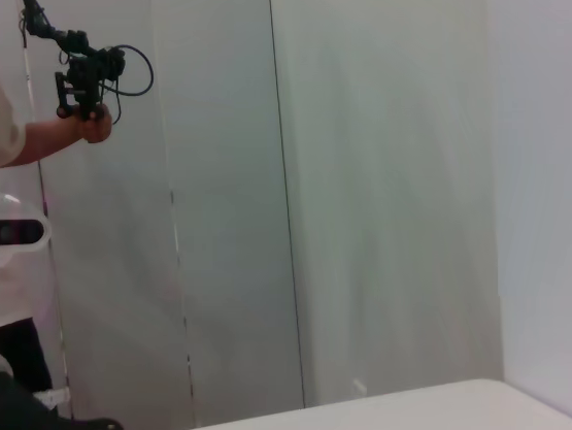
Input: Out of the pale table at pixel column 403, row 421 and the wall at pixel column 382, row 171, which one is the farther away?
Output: the wall
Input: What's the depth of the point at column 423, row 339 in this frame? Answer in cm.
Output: 120.8 cm
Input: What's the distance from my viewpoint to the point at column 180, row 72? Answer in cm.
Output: 181.2 cm
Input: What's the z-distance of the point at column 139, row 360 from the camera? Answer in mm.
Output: 1889 mm
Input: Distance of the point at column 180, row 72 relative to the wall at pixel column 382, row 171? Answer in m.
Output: 0.797 m
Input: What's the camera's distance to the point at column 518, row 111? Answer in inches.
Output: 27.3 in
